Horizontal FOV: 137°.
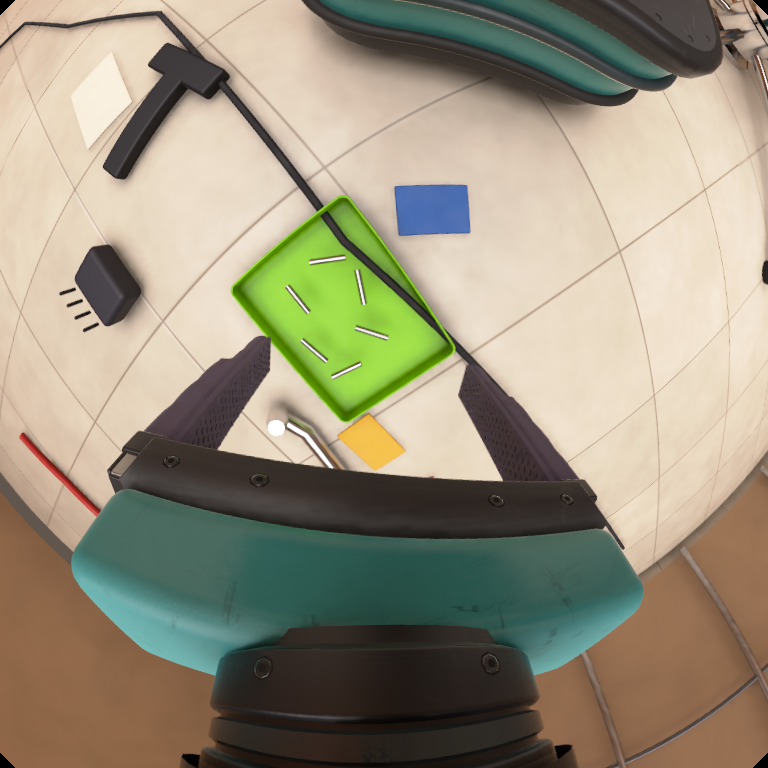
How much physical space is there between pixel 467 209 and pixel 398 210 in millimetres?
94

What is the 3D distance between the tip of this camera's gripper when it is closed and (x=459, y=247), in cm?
29.0

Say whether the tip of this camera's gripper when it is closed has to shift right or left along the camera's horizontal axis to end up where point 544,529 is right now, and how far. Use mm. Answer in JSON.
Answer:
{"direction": "right", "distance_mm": 50}

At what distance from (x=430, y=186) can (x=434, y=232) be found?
65 millimetres

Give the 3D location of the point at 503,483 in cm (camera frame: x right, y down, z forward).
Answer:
(3.3, 2.8, 8.2)

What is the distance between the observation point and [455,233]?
0.40 meters

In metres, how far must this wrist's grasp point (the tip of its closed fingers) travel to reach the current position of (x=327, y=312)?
0.25

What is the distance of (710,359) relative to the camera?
501 millimetres

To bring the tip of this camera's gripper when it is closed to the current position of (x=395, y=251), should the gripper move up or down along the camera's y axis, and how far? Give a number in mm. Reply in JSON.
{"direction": "up", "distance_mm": 168}

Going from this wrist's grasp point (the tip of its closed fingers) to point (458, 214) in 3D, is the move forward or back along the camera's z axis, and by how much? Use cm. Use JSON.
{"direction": "forward", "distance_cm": 17.5}

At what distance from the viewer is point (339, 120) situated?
324mm

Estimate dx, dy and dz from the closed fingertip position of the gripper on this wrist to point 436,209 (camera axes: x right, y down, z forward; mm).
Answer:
(80, -221, 172)

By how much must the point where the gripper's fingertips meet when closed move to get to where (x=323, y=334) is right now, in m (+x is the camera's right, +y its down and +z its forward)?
(-0.076, -0.060, 0.242)

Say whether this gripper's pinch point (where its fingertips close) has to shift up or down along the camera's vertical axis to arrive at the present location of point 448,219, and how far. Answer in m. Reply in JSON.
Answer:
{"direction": "up", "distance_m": 0.209}

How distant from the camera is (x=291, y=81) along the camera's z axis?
28.9cm

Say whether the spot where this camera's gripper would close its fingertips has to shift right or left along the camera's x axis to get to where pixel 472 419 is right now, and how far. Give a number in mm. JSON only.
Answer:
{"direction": "right", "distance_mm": 64}

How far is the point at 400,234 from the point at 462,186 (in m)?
0.11

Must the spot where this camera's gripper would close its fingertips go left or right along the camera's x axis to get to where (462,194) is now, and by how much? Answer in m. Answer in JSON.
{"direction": "right", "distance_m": 0.116}

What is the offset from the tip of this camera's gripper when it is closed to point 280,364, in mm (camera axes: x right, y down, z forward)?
(-146, -18, 261)

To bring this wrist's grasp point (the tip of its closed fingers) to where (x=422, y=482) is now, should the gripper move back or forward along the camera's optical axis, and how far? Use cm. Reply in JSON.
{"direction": "back", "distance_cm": 12.9}
